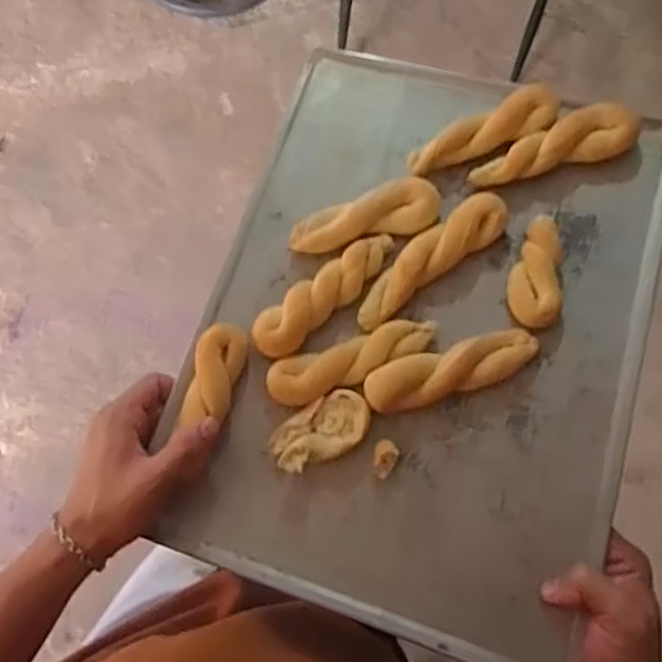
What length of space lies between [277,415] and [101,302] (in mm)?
1317

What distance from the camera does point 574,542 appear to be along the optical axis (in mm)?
485

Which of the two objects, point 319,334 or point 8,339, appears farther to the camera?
point 8,339

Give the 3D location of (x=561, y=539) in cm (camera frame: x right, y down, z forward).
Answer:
(15.8, 14.2, 48.7)

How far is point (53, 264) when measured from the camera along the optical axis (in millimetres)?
1727

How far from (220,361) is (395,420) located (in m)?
0.140

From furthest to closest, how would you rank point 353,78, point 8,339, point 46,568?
point 8,339
point 353,78
point 46,568

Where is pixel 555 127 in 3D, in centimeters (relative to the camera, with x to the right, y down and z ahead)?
(18.4, -16.7, 55.6)

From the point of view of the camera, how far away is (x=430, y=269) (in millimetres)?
542

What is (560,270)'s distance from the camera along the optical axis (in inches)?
21.50

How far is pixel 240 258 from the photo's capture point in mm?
567

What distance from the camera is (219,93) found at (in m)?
1.887

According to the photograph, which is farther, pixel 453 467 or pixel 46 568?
pixel 453 467

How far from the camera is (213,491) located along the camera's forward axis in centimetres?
52.8

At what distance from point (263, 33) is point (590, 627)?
72.92 inches

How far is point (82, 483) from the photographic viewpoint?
0.482 meters

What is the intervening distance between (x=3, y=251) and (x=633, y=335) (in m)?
1.665

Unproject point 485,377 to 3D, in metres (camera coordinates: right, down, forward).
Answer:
(0.114, 0.034, 0.513)

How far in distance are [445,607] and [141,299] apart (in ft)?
4.590

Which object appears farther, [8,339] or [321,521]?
[8,339]

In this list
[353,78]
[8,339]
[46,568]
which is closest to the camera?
[46,568]

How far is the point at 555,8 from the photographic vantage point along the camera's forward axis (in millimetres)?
2054

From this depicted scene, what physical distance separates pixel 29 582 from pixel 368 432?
0.822ft
